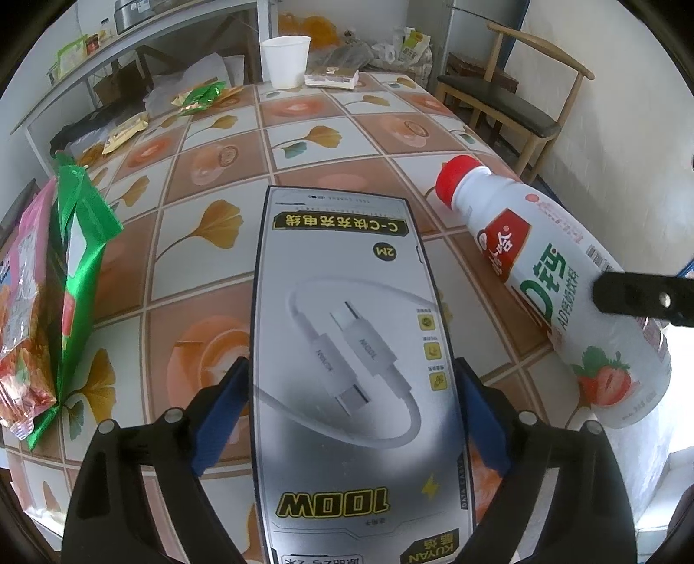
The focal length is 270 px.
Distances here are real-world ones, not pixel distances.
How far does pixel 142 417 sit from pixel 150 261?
0.105 m

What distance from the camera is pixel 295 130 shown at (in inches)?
9.25

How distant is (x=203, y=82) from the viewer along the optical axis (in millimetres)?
300

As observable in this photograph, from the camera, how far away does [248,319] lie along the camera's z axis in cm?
13.2

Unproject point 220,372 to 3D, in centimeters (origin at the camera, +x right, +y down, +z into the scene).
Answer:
(-6.3, 4.0, 11.8)

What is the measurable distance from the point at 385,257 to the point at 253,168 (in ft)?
0.510

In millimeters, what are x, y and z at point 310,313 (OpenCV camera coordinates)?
(-14, 8, 99)

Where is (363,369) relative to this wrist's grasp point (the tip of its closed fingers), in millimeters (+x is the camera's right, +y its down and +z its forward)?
(6, -7, -39)

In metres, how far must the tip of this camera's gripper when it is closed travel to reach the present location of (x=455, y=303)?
0.068

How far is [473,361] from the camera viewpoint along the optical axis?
12.5 centimetres

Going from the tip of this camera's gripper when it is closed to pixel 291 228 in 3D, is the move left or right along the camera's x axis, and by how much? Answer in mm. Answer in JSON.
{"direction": "left", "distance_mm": 25}

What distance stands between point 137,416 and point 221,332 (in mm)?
72

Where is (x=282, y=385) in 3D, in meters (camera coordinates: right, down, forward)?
(-0.022, 0.032, 0.085)

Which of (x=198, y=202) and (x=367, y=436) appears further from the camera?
(x=198, y=202)

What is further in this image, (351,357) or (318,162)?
(318,162)

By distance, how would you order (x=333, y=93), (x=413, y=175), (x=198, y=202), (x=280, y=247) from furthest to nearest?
(x=333, y=93), (x=413, y=175), (x=198, y=202), (x=280, y=247)

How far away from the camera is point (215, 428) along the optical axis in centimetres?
7.0

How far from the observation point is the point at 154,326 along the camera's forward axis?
0.126m

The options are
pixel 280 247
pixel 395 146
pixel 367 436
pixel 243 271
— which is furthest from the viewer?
pixel 395 146

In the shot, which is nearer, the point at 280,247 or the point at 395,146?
the point at 280,247

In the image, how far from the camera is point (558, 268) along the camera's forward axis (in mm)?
97

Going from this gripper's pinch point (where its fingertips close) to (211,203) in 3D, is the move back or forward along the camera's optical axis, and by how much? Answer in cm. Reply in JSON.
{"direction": "forward", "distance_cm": 4.6}

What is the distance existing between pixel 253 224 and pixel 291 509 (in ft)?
0.524

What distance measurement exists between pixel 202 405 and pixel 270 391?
2.4 cm

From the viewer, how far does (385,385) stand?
0.089 meters

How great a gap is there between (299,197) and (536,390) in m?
0.168

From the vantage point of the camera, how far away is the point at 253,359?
88 mm
